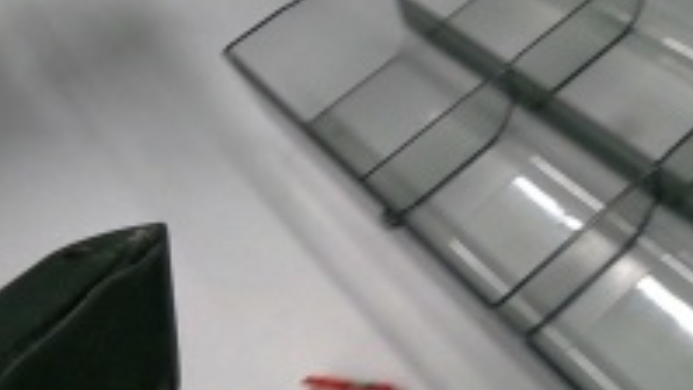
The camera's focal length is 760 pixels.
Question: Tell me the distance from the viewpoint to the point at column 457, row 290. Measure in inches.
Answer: 8.5 in.

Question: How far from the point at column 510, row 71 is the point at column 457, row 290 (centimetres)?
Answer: 6.9 cm.

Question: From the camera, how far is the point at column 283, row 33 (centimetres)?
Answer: 25.0 cm.

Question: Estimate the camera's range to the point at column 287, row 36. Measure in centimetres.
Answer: 25.1 cm.

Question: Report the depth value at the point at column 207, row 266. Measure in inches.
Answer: 10.1 in.

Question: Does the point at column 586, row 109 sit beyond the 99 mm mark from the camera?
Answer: Yes.

